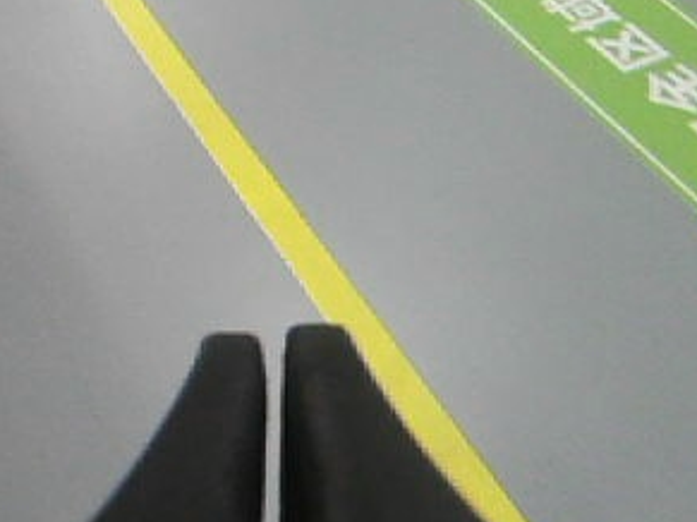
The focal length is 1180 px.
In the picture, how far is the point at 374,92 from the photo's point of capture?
1.647m

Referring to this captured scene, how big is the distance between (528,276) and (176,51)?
0.614 metres

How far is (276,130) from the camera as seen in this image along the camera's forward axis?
157.8 cm

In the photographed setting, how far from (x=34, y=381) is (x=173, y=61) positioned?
22.53 inches

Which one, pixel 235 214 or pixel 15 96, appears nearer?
pixel 235 214

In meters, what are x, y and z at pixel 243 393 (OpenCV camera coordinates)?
(-0.009, 0.011, 0.103)

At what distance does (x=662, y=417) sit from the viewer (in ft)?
4.293

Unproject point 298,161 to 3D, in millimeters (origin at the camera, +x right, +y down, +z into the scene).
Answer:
(-65, -129, 1540)

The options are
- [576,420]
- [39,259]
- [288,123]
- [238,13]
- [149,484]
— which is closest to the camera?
[149,484]

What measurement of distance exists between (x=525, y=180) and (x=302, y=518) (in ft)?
4.786

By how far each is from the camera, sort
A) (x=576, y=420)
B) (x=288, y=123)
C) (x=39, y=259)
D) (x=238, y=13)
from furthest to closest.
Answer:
1. (x=238, y=13)
2. (x=288, y=123)
3. (x=39, y=259)
4. (x=576, y=420)

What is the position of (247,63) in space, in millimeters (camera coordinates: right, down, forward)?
(-143, -282, 1673)

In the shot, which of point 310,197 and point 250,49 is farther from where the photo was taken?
point 250,49

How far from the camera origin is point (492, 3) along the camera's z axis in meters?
1.805

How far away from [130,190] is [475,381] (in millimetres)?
495

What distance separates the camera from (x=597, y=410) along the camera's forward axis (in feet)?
4.289

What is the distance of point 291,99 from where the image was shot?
162.3 cm

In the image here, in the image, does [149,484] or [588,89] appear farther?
[588,89]

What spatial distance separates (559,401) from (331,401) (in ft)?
4.053

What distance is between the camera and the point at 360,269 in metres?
1.422

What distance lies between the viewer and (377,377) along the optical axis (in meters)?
1.317

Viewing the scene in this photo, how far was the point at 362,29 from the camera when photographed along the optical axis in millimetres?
1743

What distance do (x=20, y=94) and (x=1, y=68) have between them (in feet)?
0.220
